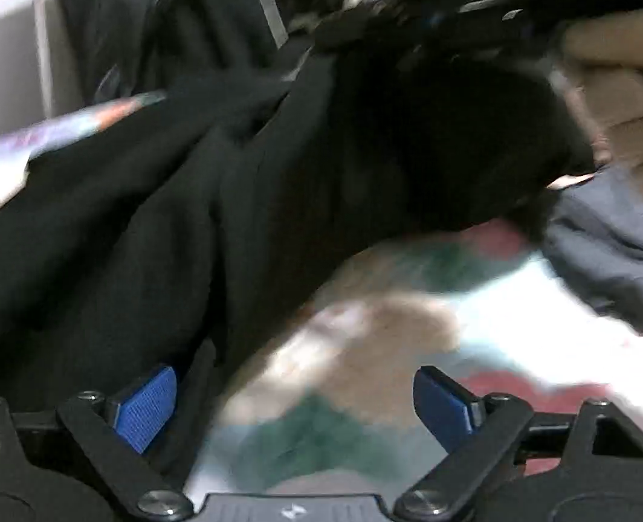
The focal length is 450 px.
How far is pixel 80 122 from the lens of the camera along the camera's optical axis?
0.539m

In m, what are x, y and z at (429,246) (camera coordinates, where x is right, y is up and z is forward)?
(0.071, 0.010, 0.293)

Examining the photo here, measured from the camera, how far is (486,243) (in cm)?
30.3

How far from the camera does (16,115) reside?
97.3cm

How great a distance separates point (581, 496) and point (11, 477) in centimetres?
9.5

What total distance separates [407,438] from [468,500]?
0.122 m

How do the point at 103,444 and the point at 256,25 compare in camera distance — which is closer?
the point at 103,444

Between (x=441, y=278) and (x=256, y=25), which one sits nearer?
(x=441, y=278)

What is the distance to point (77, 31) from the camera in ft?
2.498

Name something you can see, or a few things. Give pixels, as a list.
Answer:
- floral bedspread (345, 377)
- black garment (57, 257)

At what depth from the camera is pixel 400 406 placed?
7.63 inches

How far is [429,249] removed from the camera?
0.290 metres

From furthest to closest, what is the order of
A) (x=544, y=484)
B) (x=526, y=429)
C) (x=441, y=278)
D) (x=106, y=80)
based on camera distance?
(x=106, y=80) > (x=441, y=278) > (x=526, y=429) > (x=544, y=484)

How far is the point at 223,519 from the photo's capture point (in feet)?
0.192

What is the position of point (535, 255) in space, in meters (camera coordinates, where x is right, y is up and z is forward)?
(0.153, 0.005, 0.298)

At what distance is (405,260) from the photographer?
0.279 metres

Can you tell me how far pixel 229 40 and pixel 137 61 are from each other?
235mm

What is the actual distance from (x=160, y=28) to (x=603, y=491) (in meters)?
1.115
